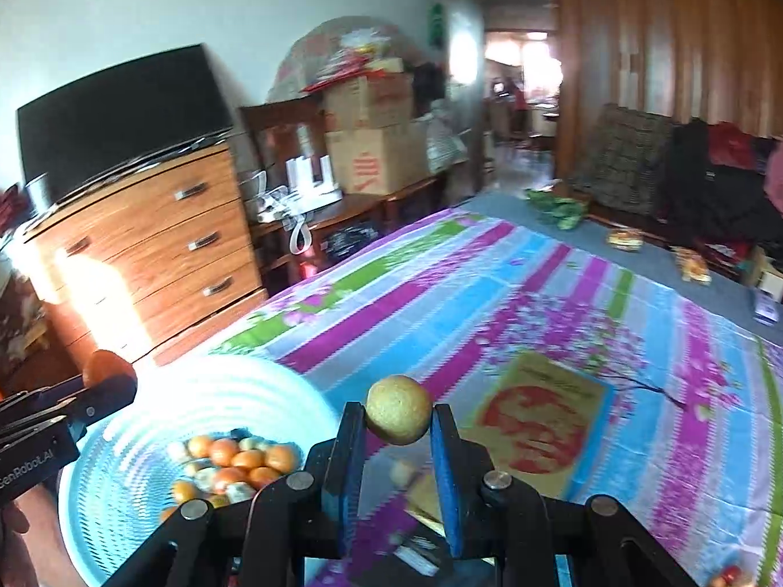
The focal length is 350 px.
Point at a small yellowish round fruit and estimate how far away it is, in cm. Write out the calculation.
Pixel: (398, 410)
Edges: (389, 443), (406, 376)
Span in pixels = √((406 − 389)² + (443 − 376)²) = 69 px
True span ≈ 2.4 cm
Depth = focal length × true span ÷ span in pixels = 350 × 2.4 ÷ 69 = 12.2 cm
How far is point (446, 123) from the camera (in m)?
1.85
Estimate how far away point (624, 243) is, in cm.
87.5
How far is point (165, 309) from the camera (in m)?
1.00
